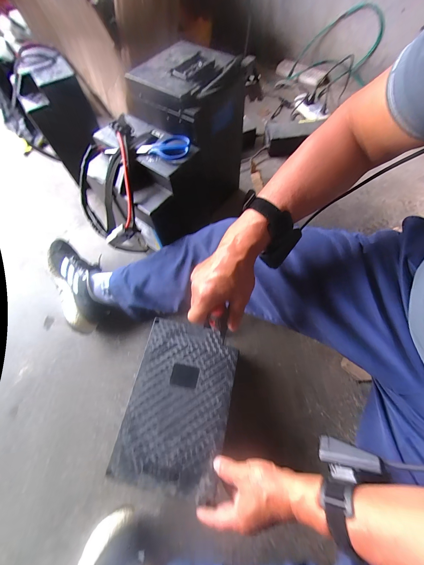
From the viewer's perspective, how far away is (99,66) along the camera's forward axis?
89.3cm

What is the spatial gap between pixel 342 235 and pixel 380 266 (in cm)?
8.0

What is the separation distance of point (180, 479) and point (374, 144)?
53.0cm

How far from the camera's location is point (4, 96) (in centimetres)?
90.6

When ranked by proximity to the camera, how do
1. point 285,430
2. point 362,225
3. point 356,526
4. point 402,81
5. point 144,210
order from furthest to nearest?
1. point 362,225
2. point 285,430
3. point 144,210
4. point 356,526
5. point 402,81

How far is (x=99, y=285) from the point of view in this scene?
1.837ft

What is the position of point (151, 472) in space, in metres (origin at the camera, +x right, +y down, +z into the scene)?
(-0.095, 0.299, 0.369)

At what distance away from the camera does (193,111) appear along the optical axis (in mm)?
477

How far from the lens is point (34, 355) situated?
602 millimetres

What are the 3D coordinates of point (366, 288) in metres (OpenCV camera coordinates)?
(0.236, 0.009, 0.359)

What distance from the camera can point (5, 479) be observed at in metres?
0.496

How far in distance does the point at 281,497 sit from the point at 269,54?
1.499 metres

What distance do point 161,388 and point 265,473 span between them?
0.204 metres

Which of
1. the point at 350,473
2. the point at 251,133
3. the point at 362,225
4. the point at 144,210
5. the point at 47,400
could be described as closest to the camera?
the point at 350,473

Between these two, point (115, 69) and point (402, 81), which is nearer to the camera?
point (402, 81)

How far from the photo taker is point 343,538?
9.74 inches

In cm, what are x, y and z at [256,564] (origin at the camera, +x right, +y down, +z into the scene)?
(7.7, 48.8, 40.5)

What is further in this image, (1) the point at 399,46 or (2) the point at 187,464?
(1) the point at 399,46

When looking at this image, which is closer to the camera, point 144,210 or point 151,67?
point 144,210

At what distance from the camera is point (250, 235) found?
0.309 meters

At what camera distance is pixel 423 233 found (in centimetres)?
35.6

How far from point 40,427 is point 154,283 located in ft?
1.371

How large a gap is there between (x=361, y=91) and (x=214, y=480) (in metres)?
0.564
